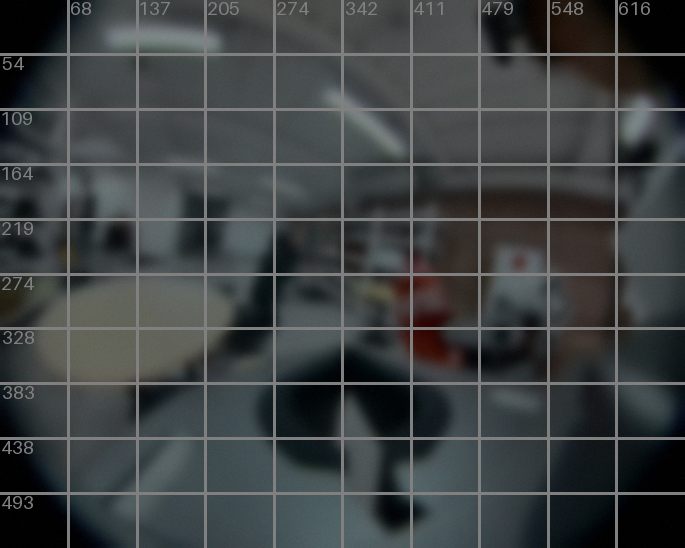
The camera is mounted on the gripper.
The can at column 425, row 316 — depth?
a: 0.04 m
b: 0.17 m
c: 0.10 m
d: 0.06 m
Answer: b: 0.17 m
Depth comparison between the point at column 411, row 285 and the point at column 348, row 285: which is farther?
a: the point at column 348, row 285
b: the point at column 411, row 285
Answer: a: the point at column 348, row 285
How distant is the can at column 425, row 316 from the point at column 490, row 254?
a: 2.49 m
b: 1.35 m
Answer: a: 2.49 m
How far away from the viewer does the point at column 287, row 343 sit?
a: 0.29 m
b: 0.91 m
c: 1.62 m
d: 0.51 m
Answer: c: 1.62 m
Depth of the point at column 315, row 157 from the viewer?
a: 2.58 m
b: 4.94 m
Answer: a: 2.58 m
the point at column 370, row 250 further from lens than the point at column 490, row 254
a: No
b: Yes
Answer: b: Yes
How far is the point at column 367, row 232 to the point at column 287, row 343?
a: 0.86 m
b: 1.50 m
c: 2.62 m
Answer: c: 2.62 m
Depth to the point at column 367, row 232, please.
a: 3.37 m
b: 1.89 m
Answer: a: 3.37 m
